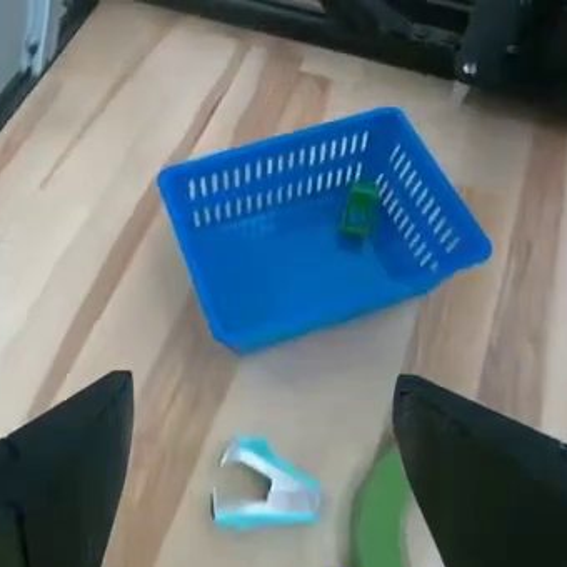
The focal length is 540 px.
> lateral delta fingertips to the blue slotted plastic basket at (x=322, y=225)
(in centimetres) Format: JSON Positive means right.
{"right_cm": 6}
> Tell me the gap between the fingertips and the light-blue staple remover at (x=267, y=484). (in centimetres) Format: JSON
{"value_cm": 18}
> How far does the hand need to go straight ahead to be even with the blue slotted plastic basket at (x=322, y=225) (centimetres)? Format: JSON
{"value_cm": 25}
